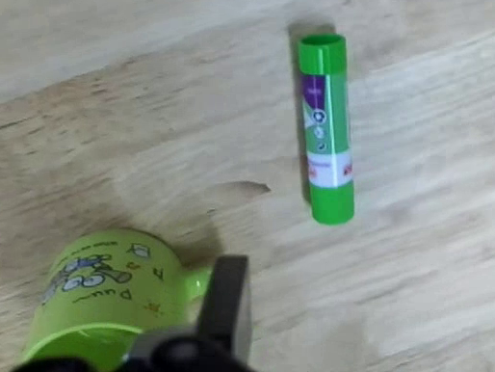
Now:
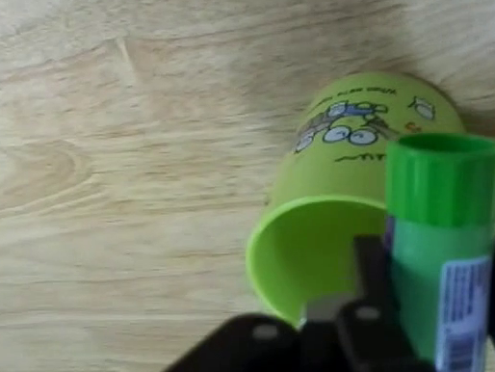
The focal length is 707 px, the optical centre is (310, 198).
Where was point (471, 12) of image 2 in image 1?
[161, 175]
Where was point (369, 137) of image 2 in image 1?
[98, 279]
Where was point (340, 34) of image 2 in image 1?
[66, 208]
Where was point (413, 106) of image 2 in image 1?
[131, 250]
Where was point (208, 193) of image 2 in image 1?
out of view
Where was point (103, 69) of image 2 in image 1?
out of view
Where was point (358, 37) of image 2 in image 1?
[81, 207]
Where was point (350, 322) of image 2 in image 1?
on the gripper
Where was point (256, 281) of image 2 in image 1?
out of view
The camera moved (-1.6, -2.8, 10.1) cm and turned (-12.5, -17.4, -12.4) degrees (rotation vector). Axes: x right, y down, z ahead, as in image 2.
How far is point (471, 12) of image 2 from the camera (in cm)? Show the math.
In image 1: (161, 175)
Lens distortion: small
Corrected for the turn = (161, 175) rotated by (12.5, 17.4, 12.4) degrees = (402, 10)
Disparity in x = 402 - 471 = -69 px
Pixels from centre = 402 - 310 = 92 px
Depth = (focal length * move right - pixels from centre * move ahead) / disparity = (707 * (-1.6) - 92 * 10.1) / (-69) = (-1131.2 - 929.2) / (-69) = -2060.4 / (-69) = 29.9 cm
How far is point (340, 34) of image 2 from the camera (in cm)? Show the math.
In image 1: (66, 208)
Lens distortion: small
Corrected for the turn = (66, 208) rotated by (12.5, 17.4, 12.4) degrees = (306, 27)
Disparity in x = 306 - 340 = -34 px
Pixels from centre = 306 - 310 = -4 px
Depth = (focal length * move right - pixels from centre * move ahead) / disparity = (707 * (-1.6) - (-4) * 10.1) / (-34) = (-1131.2 - (-40.4)) / (-34) = -1090.8 / (-34) = 32.1 cm
